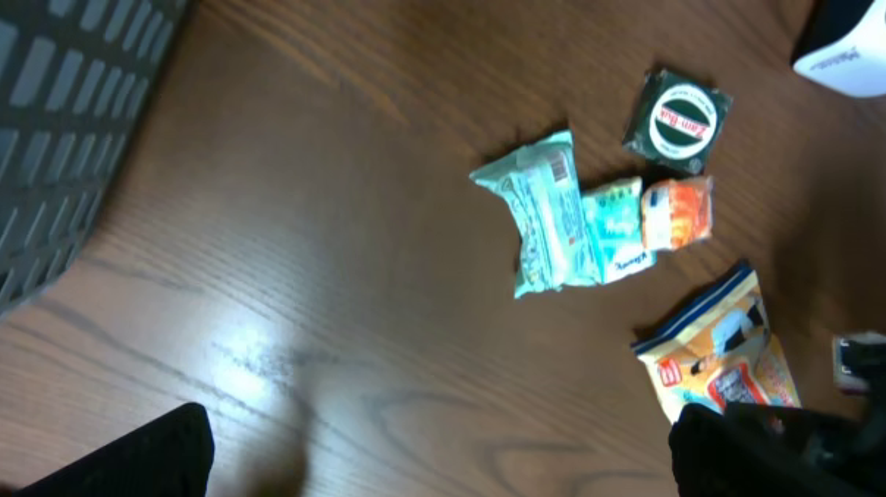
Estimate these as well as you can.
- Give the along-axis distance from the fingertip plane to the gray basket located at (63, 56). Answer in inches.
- 5.8 in ahead.
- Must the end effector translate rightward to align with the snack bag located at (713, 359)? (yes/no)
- yes
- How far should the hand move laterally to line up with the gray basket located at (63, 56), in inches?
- From here, 6.2 in left.
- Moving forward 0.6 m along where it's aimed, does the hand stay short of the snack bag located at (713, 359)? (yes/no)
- no
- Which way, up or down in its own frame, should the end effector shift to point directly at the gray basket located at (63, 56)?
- Shift up.
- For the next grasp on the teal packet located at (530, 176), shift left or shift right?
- That's right.
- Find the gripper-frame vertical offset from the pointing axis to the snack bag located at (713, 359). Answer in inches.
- It's 7.5 in down in the gripper's frame.
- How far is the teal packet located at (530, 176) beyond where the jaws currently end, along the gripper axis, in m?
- 0.270 m ahead.
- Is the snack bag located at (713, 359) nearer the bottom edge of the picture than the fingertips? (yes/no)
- No.
